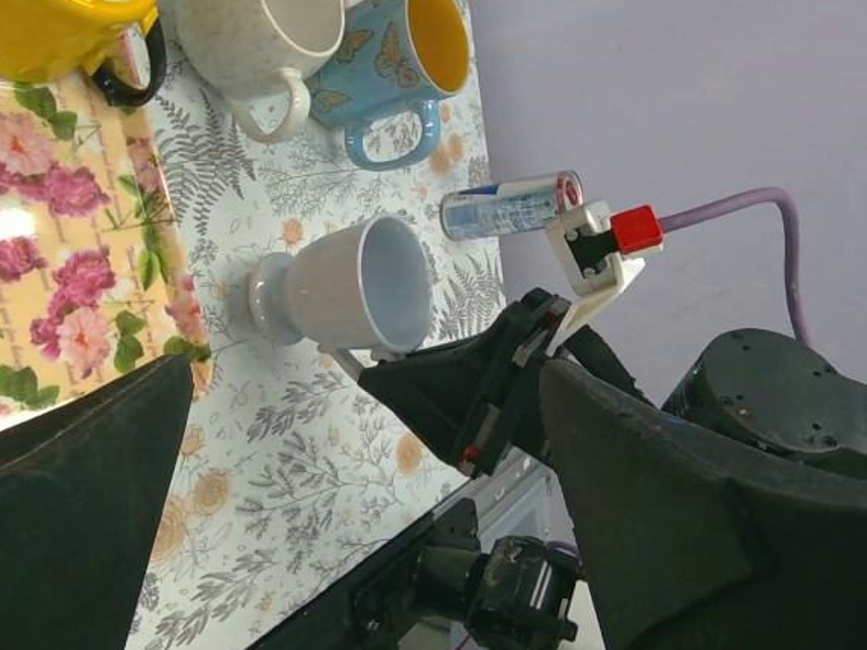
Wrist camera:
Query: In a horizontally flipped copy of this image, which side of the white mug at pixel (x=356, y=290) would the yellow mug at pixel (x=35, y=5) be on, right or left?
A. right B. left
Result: A. right
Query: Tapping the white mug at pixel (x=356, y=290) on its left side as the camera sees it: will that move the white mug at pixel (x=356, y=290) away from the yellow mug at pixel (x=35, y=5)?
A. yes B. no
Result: A. yes
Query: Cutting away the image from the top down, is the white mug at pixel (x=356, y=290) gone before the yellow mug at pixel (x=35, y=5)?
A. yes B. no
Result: B. no
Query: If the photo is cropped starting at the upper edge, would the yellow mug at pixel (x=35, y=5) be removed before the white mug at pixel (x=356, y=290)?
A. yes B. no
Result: A. yes
